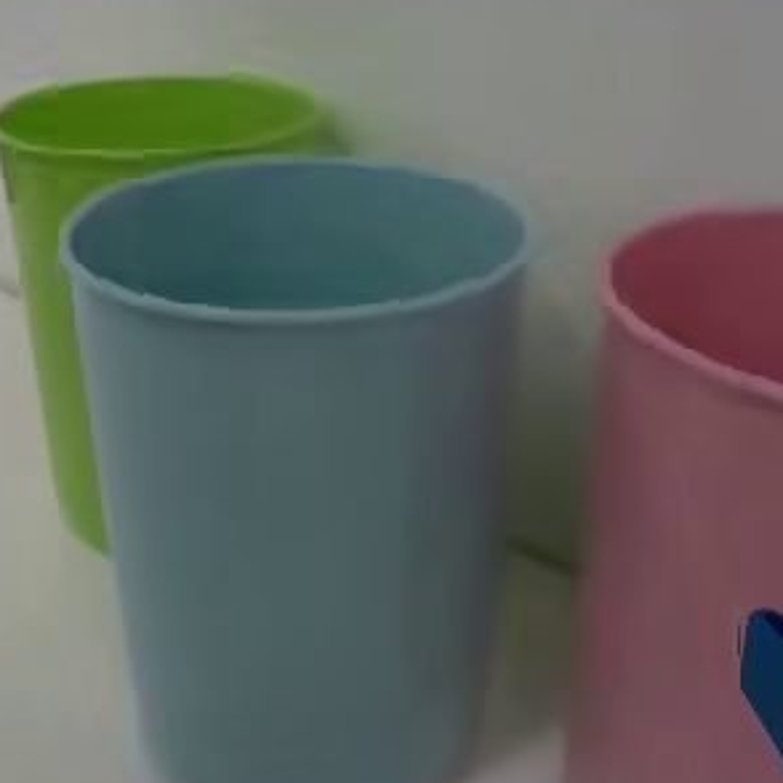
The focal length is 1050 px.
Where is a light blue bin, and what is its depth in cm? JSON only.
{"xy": [296, 430], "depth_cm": 31.0}
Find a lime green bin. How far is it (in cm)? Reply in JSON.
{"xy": [49, 155], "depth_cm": 45.1}
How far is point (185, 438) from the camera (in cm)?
31.9
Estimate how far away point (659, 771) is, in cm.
32.7
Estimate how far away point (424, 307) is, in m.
0.30
